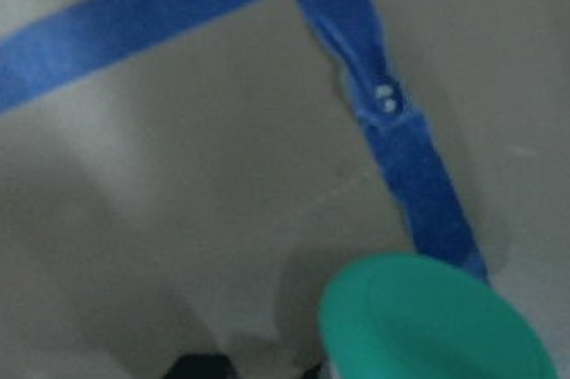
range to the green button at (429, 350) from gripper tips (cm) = 5.1
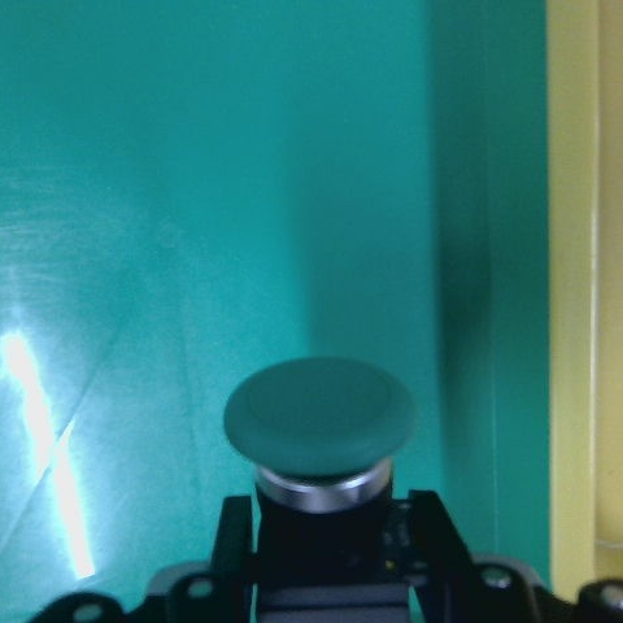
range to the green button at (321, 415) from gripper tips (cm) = 4.7
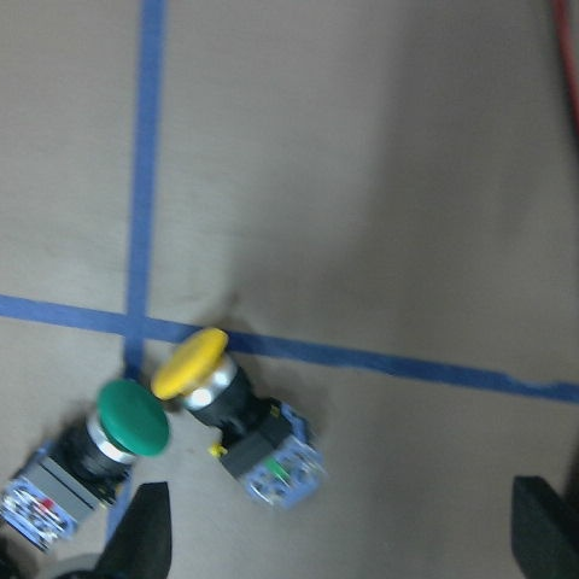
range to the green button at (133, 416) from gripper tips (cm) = 10.9
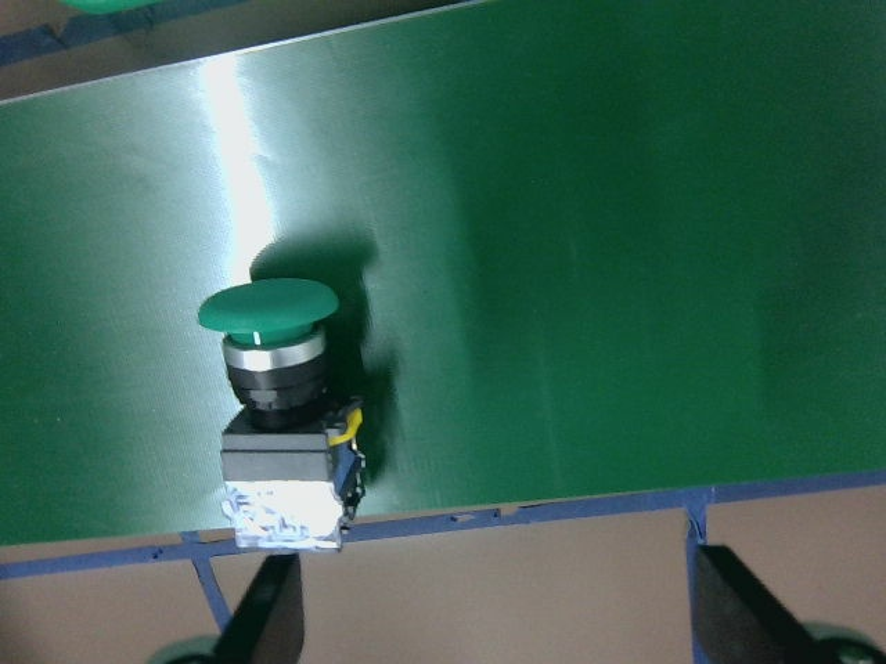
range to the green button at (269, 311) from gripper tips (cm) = 8.6
